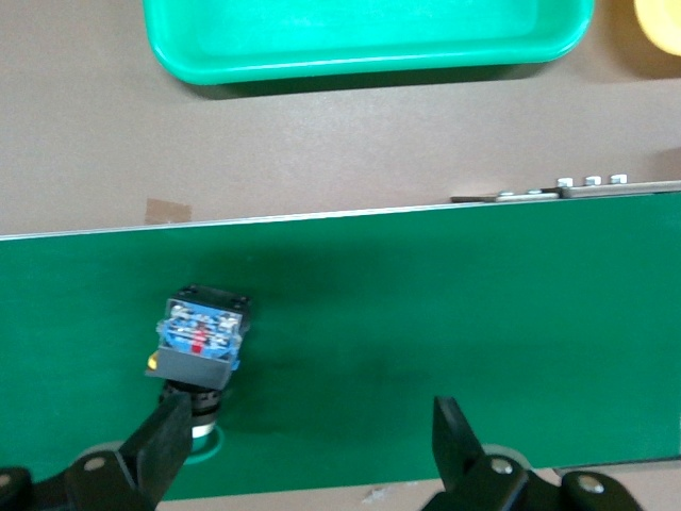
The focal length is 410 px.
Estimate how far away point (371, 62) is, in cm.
23.3
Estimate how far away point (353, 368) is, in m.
0.21
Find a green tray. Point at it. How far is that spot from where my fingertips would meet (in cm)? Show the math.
Where the fingertips would meet: pixel (316, 407), depth ≈ 16.4 cm
Green tray: pixel (362, 44), depth ≈ 25.4 cm
Ahead = object depth - fingertip depth = 25.4 - 16.4 = 9.0 cm
Right of the fingertips ≈ 2.3 cm
Down from the fingertips ≈ -19.2 cm
Straight-line distance = √(ahead² + right² + down²) = √(9.0² + 2.3² + (-19.2)²) = 21.3 cm
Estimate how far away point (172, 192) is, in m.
0.27
